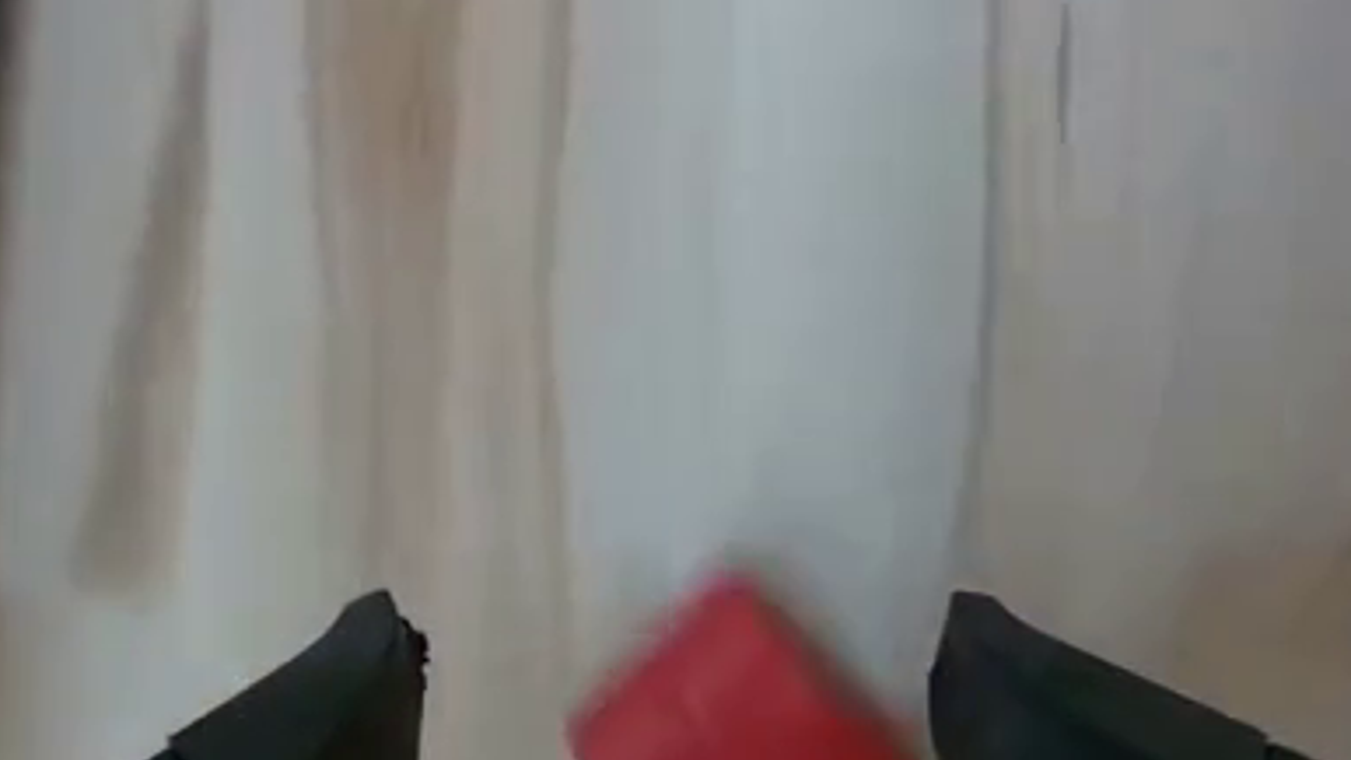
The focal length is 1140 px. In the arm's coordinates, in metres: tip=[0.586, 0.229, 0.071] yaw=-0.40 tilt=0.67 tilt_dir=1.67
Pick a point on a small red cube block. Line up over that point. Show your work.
Small red cube block: pixel (740, 751)
Where the gripper would land: (701, 666)
Offset right in the image: about 0.004 m
Offset up in the image: about -0.009 m
Image right, in the arm's axes = (cos(yaw), sin(yaw)) = (cos(-0.40), sin(-0.40)) = (0.921, -0.389)
Image up, in the arm's axes = (-sin(yaw), cos(yaw)) = (0.389, 0.921)
Move = offset right * image right + offset up * image up = 0.004 * (0.921, -0.389) + (-0.009) * (0.389, 0.921) = (0.000, -0.010) m
New position = tip + move = (0.586, 0.229) + (0.000, -0.010) = (0.586, 0.219) m
Distance to move = sqrt(0.000^2 + (-0.010)^2) = 0.010 m
Lined up before the move (within 0.02 m)? 0.010 < 0.02, so yes
